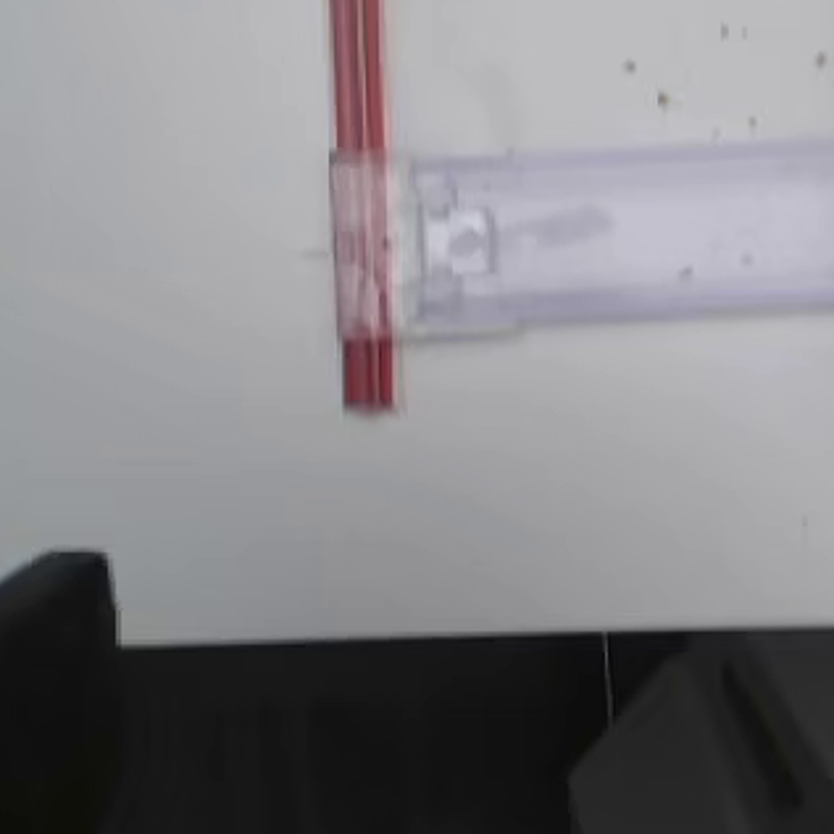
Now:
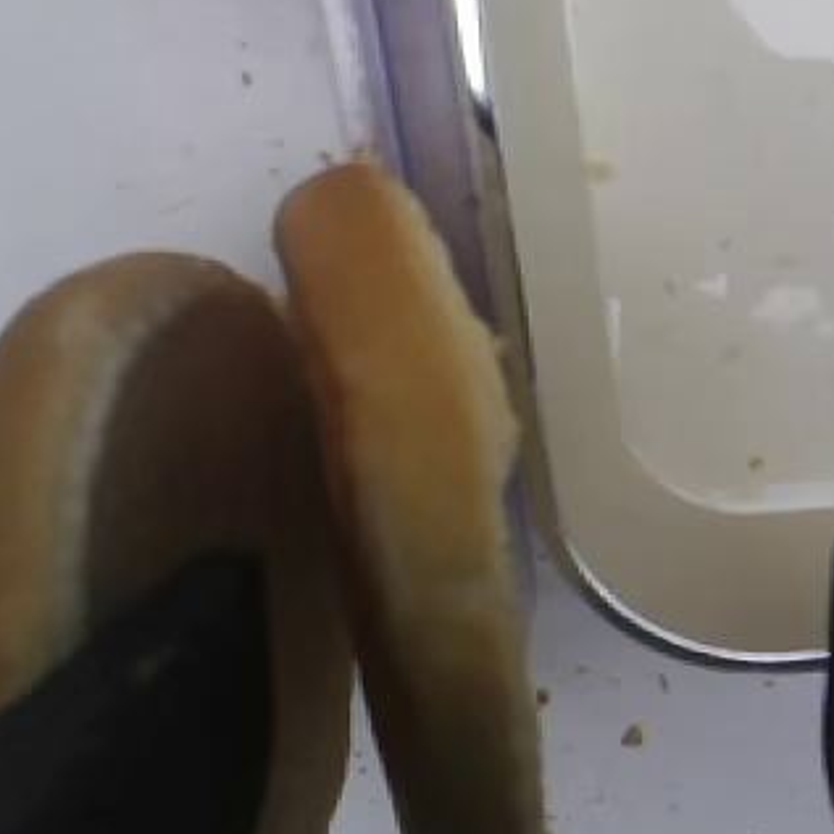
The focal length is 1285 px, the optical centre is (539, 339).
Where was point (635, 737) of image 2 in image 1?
out of view
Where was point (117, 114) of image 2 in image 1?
out of view
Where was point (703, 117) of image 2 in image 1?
out of view
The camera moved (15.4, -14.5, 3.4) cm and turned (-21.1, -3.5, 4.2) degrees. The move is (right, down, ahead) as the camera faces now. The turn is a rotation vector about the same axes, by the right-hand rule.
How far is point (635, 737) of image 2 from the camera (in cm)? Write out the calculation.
In image 1: out of view, so can't triangulate
Depth: about 21.0 cm
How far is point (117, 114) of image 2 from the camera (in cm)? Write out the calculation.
In image 1: out of view, so can't triangulate
Depth: about 17.7 cm
